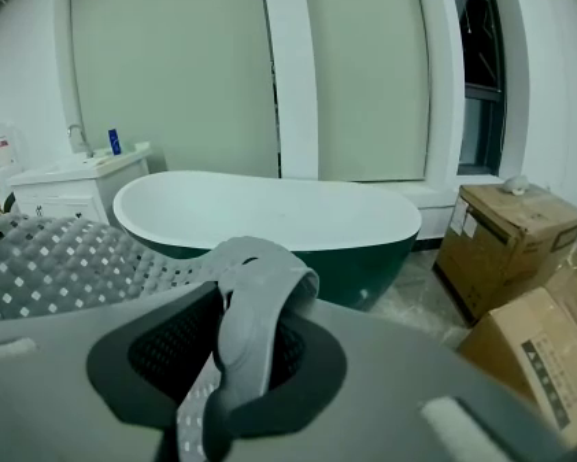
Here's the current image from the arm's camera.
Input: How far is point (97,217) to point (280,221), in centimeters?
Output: About 95.0 cm, straight-line.
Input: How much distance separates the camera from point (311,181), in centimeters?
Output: The depth is 109.6 cm.
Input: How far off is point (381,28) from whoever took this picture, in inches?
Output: 32.6 in or so.
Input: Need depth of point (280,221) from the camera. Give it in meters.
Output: Roughly 1.146 m.
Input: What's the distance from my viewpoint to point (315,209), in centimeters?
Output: I'd estimate 112.7 cm.
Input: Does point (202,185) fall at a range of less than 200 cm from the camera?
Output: yep
